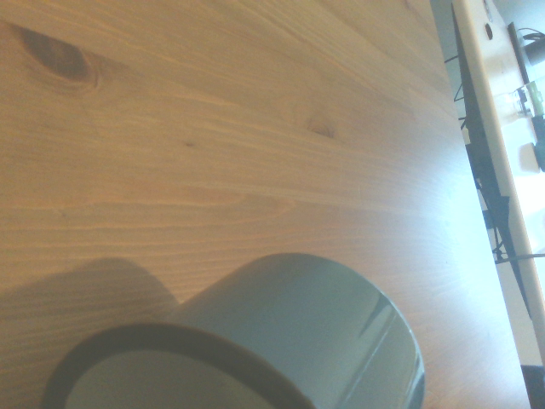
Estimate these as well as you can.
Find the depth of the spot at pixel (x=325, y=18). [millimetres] 387 mm
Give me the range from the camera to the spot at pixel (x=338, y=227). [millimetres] 325 mm
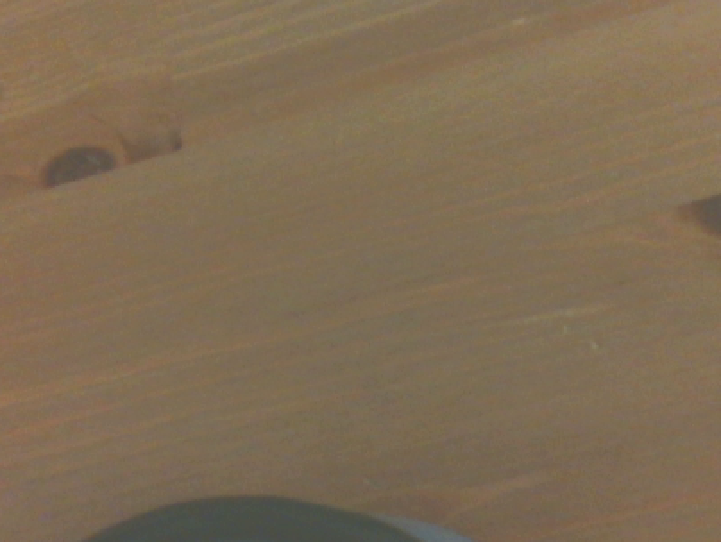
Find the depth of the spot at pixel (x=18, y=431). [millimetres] 253 mm
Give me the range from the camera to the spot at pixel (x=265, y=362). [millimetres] 247 mm
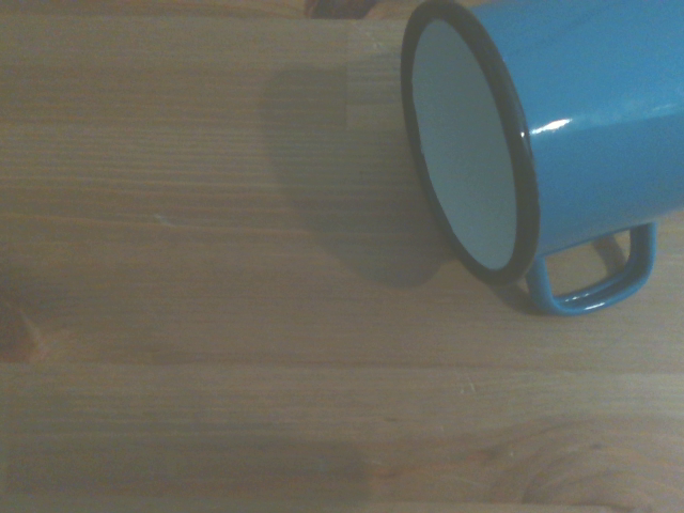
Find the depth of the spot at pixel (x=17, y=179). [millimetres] 253 mm
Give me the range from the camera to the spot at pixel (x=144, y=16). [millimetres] 263 mm
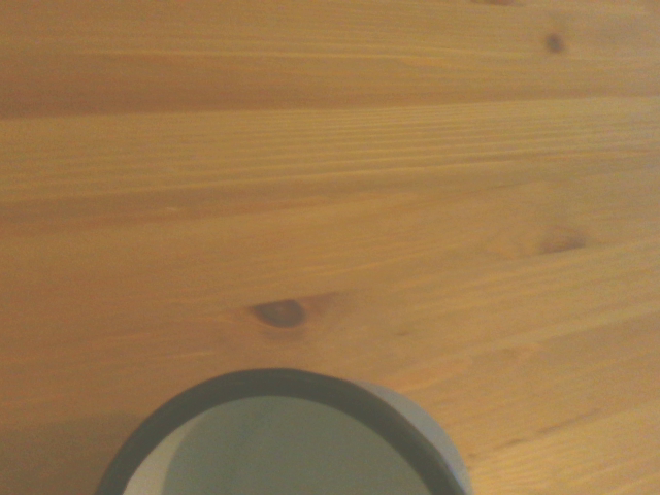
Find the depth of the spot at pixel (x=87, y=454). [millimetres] 252 mm
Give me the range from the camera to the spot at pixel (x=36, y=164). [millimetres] 289 mm
